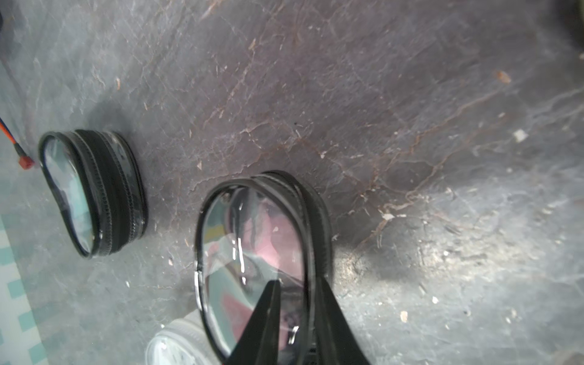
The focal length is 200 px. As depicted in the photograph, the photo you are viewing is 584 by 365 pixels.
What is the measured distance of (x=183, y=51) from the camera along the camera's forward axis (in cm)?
15.1

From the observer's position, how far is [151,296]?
0.206 meters

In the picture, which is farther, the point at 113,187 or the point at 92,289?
the point at 92,289

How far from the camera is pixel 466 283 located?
104 millimetres

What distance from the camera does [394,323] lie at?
119mm

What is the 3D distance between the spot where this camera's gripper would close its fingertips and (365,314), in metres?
0.060

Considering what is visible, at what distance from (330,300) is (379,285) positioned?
5.6 centimetres

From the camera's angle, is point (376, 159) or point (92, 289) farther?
point (92, 289)

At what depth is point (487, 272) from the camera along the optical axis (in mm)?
100

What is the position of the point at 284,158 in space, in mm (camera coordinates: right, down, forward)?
(-6, -12, 132)

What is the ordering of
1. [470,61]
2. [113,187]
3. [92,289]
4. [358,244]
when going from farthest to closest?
[92,289] > [113,187] > [358,244] > [470,61]

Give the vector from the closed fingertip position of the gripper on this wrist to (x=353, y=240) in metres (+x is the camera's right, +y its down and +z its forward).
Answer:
(0.035, -0.015, 0.027)

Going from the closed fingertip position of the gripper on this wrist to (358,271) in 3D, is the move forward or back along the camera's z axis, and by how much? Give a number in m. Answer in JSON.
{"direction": "forward", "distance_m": 0.028}

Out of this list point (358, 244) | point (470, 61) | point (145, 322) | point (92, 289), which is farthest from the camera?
point (92, 289)

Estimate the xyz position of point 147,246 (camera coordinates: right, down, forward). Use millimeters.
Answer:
(-143, 64, 198)

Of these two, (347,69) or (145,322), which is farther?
(145,322)

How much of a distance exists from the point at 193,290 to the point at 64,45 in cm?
26.3

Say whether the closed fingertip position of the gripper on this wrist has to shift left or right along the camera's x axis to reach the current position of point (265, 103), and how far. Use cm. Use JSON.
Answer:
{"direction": "left", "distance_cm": 1.9}

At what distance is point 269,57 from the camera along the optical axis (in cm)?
12.7

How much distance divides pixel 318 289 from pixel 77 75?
0.965ft

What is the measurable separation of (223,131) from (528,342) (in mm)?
200

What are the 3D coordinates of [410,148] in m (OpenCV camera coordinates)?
(0.060, -0.014, 0.105)

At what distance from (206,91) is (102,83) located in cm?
12.7

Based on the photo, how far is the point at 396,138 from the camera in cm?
10.7

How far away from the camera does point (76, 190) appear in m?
0.172

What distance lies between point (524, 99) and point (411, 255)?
0.270 ft

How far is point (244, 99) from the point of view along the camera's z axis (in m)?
0.137
